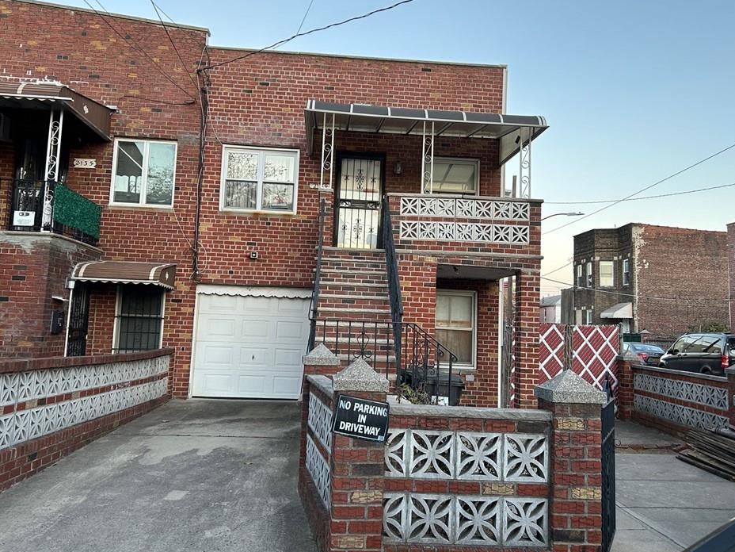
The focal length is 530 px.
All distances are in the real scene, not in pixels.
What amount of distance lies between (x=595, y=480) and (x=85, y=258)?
9.80 meters

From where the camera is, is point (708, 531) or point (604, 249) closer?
point (708, 531)

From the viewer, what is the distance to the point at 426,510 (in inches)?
146

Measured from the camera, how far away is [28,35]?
35.8ft

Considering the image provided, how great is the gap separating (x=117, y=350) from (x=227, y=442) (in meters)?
4.77

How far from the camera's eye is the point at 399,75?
11649mm

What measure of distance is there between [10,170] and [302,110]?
19.6 ft

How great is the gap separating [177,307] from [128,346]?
127 cm

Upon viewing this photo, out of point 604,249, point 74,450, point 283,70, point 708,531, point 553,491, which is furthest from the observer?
point 604,249

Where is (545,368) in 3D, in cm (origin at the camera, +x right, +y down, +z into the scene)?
(388, 201, 1156)

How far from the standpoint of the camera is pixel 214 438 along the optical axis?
7524 mm

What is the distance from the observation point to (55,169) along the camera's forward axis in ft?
30.8

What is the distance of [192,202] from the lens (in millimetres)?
11185

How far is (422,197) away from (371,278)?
1.75m

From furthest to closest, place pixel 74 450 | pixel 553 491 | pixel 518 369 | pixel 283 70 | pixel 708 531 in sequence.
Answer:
pixel 283 70 > pixel 518 369 > pixel 74 450 > pixel 708 531 > pixel 553 491

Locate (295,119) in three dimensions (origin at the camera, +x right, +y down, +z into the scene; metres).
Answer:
(-1.57, -3.43, 11.47)

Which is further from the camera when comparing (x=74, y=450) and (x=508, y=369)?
(x=508, y=369)

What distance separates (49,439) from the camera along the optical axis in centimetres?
594

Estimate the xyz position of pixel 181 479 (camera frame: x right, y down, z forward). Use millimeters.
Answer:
(-2004, 2190, 5729)

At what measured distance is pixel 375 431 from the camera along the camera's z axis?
3.62m

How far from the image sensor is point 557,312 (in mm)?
56366

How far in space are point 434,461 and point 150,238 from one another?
9089 mm

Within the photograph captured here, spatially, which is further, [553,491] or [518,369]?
[518,369]
